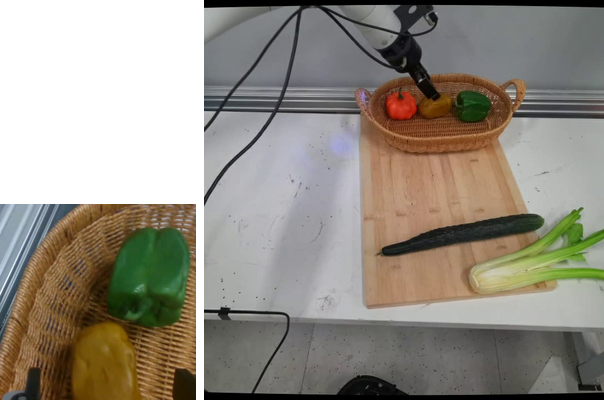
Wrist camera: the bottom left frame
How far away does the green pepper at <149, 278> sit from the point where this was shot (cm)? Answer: It's 24.4 centimetres away.
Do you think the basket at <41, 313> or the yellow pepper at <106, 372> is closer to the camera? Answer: The yellow pepper sits closer.
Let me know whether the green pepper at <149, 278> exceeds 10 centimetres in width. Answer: no
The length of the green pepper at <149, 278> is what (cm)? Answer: 8.7 centimetres or so.
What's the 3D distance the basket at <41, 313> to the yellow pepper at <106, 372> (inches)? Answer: That's roughly 3.4 inches.
